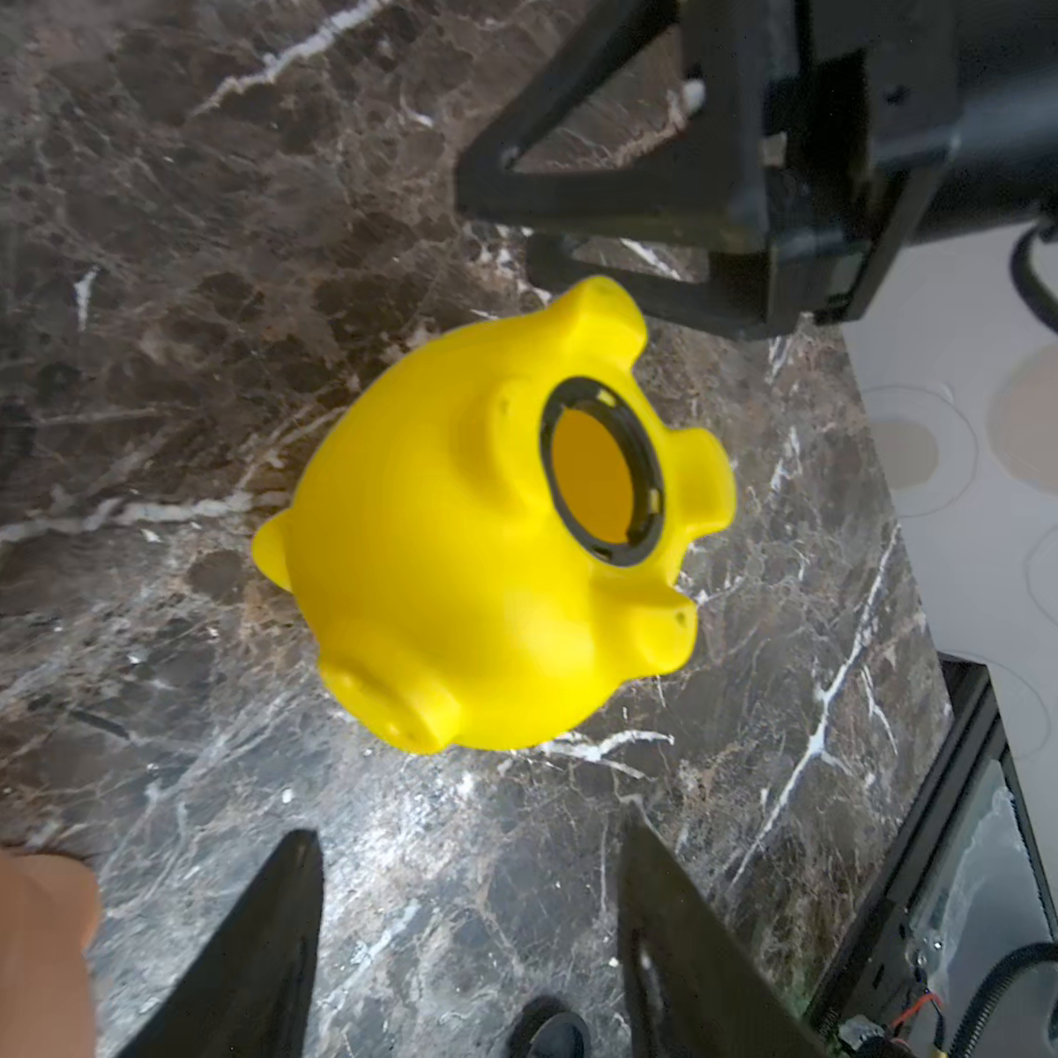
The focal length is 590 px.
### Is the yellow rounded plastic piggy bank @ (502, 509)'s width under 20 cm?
Yes.

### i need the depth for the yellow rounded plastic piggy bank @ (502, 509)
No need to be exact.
Somewhere near 12 cm.

